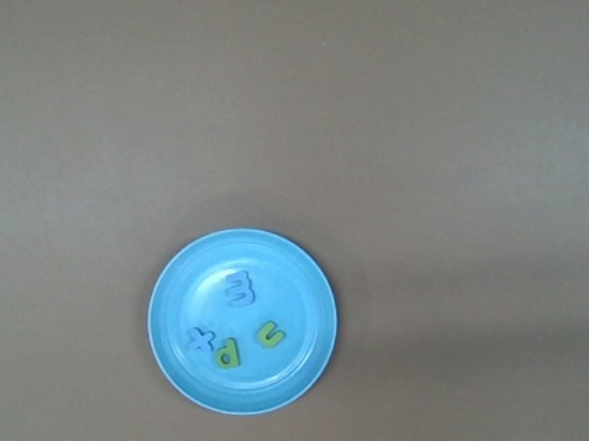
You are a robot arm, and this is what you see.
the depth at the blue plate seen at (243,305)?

61.8 cm

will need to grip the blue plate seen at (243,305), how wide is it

20.0 cm

